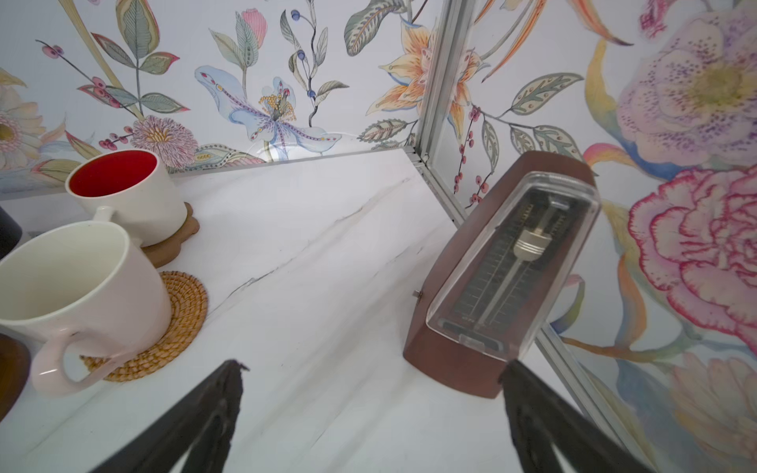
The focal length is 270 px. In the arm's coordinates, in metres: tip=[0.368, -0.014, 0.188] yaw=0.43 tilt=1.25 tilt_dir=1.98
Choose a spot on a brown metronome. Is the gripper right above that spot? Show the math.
Brown metronome: pixel (503, 270)
Where the gripper would land: (358, 453)
Error right in the picture ≈ 0.091 m
Error up in the picture ≈ 0.075 m
Picture right, in the arm's axes = (cos(yaw), sin(yaw)) = (cos(0.43), sin(0.43)) = (0.909, 0.417)
Picture up, in the arm's axes = (-sin(yaw), cos(yaw)) = (-0.417, 0.909)
Move = error right × picture right + error up × picture up = 0.091 × (0.909, 0.417) + 0.075 × (-0.417, 0.909) = (0.051, 0.106) m
New position = tip + move = (0.368, -0.014) + (0.051, 0.106) = (0.419, 0.092) m
Length of the move = √(0.051² + 0.106²) = 0.118 m
Lined up (within 0.02 m)? 0.118 ≥ 0.02, so no
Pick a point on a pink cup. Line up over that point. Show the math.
Pink cup: pixel (73, 278)
Where the gripper would land: (358, 453)
Error right in the picture ≈ -0.248 m
Error up in the picture ≈ 0.097 m
Picture right, in the arm's axes = (cos(yaw), sin(yaw)) = (cos(0.43), sin(0.43)) = (0.909, 0.417)
Picture up, in the arm's axes = (-sin(yaw), cos(yaw)) = (-0.417, 0.909)
Move = error right × picture right + error up × picture up = -0.248 × (0.909, 0.417) + 0.097 × (-0.417, 0.909) = (-0.266, -0.015) m
New position = tip + move = (0.368, -0.014) + (-0.266, -0.015) = (0.102, -0.029) m
Length of the move = √((-0.266)² + (-0.015)²) = 0.266 m
Lined up before the move (within 0.02 m)? 0.266 ≥ 0.02, so no
